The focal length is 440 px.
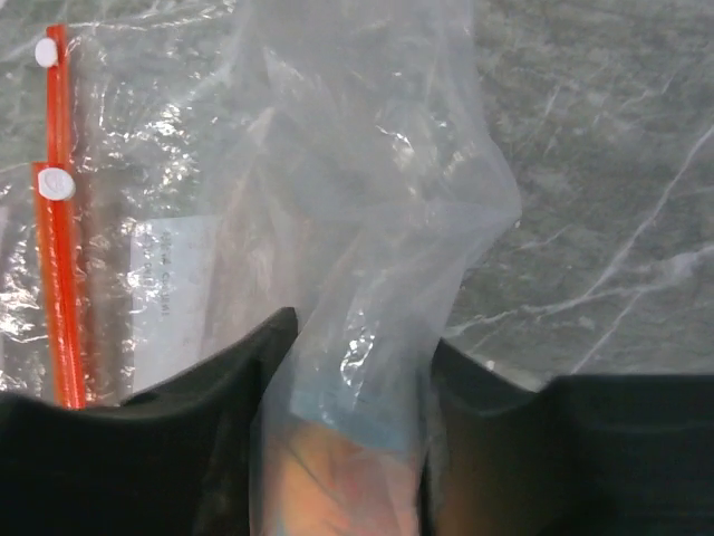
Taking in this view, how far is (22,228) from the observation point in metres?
0.25

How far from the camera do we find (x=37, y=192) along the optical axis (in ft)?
0.71

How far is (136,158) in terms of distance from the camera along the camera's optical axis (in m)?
0.25

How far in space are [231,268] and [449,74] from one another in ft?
0.52

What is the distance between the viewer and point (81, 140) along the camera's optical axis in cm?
25.1

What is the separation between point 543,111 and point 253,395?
21.5 centimetres

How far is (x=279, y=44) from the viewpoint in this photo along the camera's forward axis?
241 millimetres

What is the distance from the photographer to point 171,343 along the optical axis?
246 mm

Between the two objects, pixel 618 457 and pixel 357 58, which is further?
pixel 357 58

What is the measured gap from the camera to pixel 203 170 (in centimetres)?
24.5

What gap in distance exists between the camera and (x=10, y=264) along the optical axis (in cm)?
25.4

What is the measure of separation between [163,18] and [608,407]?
293 mm

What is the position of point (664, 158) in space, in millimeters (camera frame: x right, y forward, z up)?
(155, 224, 55)

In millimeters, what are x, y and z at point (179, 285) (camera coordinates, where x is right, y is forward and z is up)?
(-105, 246, -11)

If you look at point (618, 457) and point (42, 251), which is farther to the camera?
point (42, 251)

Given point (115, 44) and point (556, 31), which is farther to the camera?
point (115, 44)

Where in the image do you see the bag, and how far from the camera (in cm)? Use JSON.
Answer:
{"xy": [357, 223], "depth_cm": 23.8}

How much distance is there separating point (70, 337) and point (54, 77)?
5.82 inches
